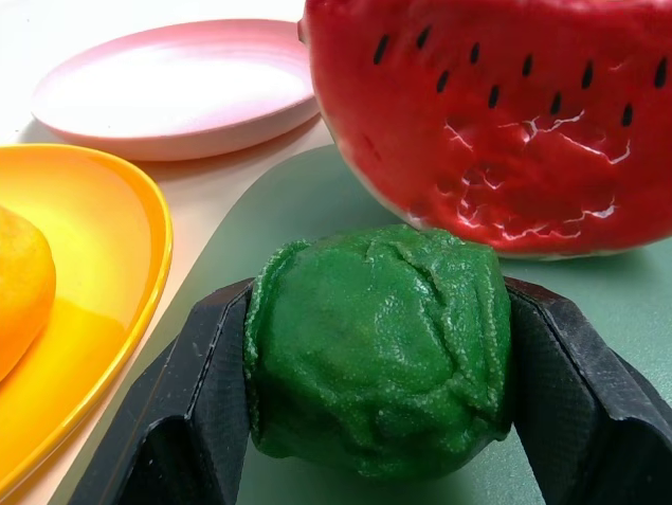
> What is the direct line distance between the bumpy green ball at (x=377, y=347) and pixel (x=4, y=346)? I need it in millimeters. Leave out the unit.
114
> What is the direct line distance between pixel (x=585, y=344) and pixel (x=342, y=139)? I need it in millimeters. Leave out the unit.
105
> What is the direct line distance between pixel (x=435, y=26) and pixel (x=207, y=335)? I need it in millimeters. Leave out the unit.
113
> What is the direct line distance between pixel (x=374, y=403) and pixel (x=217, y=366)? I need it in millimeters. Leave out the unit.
27
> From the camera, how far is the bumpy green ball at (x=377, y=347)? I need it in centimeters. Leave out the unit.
7.2
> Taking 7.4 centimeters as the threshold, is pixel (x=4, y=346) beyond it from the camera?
yes
